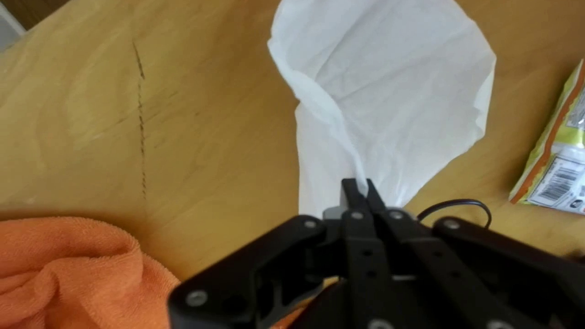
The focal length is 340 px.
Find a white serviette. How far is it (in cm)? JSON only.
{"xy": [402, 87], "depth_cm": 24.1}
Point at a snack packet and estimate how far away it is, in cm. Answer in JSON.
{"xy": [560, 160], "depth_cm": 26.6}
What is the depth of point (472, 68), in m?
0.24
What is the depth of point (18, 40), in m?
0.19
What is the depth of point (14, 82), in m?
0.20
